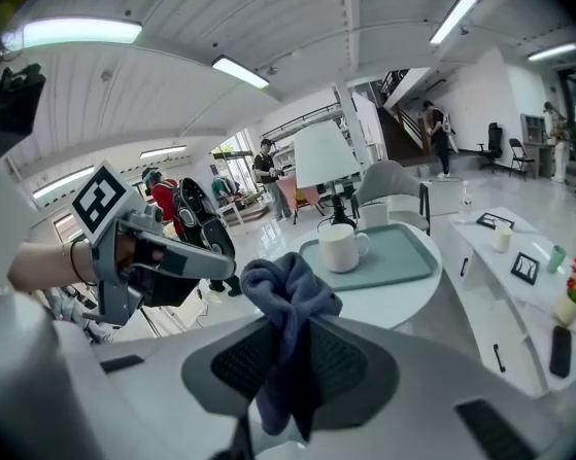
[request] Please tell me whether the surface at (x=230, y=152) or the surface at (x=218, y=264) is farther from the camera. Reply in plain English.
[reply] Depth comparison of the surface at (x=230, y=152) and the surface at (x=218, y=264): the farther is the surface at (x=230, y=152).
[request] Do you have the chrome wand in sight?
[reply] nope
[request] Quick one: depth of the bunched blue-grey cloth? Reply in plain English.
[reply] The distance from the camera to the bunched blue-grey cloth is 10.6 centimetres.
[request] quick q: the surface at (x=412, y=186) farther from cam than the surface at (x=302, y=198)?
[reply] nope
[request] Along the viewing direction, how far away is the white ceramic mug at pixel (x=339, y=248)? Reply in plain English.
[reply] Along the camera's viewing axis, the white ceramic mug at pixel (x=339, y=248) is 32.6 centimetres out.
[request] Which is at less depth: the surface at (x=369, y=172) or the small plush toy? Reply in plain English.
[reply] I don't see a small plush toy.
